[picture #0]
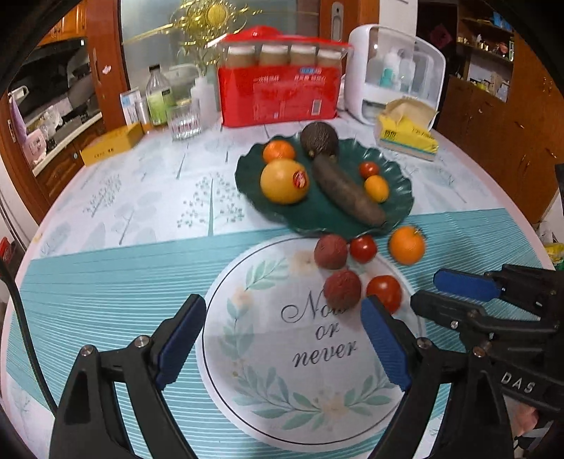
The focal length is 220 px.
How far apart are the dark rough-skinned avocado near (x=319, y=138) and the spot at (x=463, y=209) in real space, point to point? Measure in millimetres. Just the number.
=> 271
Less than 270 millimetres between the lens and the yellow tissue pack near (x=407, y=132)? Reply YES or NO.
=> NO
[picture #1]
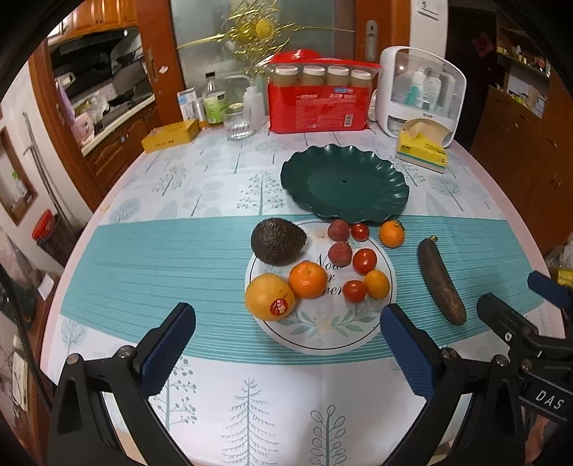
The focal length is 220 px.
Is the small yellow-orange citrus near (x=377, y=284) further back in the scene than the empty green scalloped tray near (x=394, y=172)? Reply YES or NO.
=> NO
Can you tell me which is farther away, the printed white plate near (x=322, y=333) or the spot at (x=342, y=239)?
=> spot at (x=342, y=239)
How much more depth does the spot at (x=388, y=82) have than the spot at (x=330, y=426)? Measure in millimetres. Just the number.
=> 260
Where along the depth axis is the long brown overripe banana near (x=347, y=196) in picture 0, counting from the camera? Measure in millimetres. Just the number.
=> 221
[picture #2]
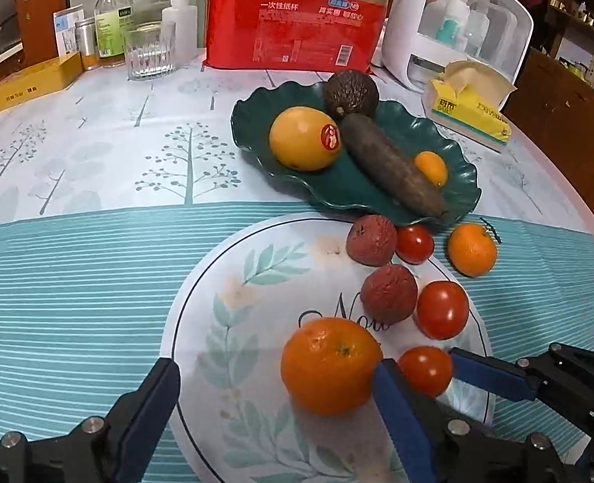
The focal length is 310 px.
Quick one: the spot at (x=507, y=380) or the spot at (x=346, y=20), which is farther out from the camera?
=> spot at (x=346, y=20)
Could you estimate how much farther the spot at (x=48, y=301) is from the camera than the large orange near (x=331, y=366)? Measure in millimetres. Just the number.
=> 26
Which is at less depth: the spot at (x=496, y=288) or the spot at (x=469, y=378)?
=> spot at (x=469, y=378)
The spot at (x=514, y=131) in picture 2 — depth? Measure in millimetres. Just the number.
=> 547
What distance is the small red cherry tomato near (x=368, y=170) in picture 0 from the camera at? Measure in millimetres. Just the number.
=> 279
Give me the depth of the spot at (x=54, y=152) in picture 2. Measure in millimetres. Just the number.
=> 244
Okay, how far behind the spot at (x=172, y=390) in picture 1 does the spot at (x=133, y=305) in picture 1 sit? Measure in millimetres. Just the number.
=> 70
